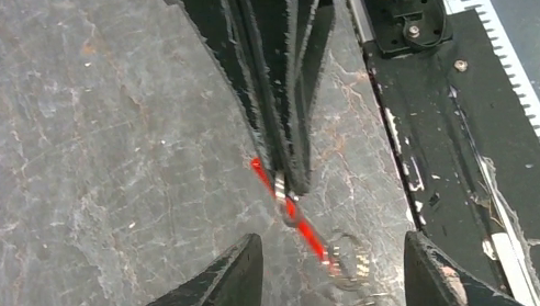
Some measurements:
Depth of point <471, 53> from the viewer? (Unit: m)
0.413m.
i need the depth for point <237, 212>
(Unit: m)
0.391m.
How far is it from point <128, 36> over to point <176, 192>? (Unit: m)
0.192m.
